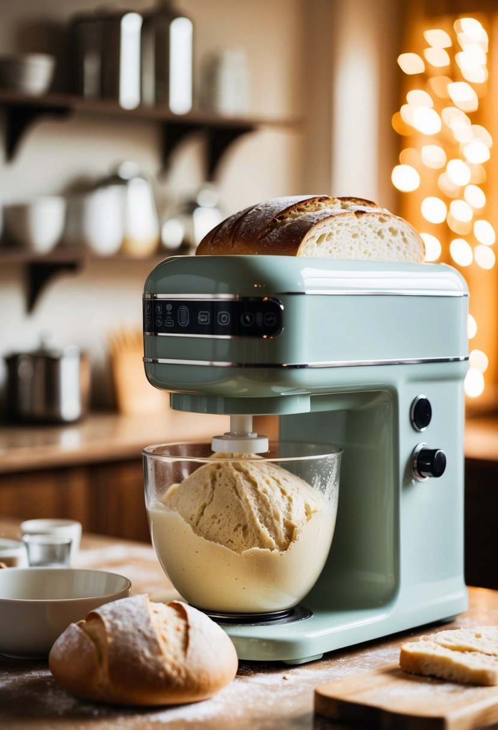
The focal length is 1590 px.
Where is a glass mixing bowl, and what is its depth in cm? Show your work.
Location: (241, 522)
Opposite edges: (148, 519), (334, 523)
Size in pixels = √((334 − 148)² + (523 − 519)²) = 186 px
Real size ≈ 18.2 cm
Distance from the camera = focal length × real size / size in pixels = 1590 × 18.2 / 186 = 155.6 cm
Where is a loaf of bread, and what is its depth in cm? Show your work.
Location: (316, 230)
Opposite edges: (204, 236), (421, 239)
Size in pixels = √((421 − 204)² + (239 − 236)²) = 217 px
Real size ≈ 21.9 cm
Distance from the camera = focal length × real size / size in pixels = 1590 × 21.9 / 217 = 160.5 cm
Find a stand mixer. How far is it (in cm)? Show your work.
Location: (345, 398)
Opposite edges: (263, 256), (420, 624)
Size in pixels = √((420 − 263)² + (624 − 256)²) = 400 px
Real size ≈ 40.8 cm
Distance from the camera = focal length × real size / size in pixels = 1590 × 40.8 / 400 = 162.2 cm
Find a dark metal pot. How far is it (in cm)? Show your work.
Location: (48, 385)
Opposite edges: (7, 395), (89, 376)
Size in pixels = √((89 − 7)² + (395 − 376)²) = 84 px
Real size ≈ 18.1 cm
Distance from the camera = focal length × real size / size in pixels = 1590 × 18.1 / 84 = 342.6 cm
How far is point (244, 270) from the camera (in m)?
1.515
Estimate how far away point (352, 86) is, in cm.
435.1
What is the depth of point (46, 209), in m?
3.389
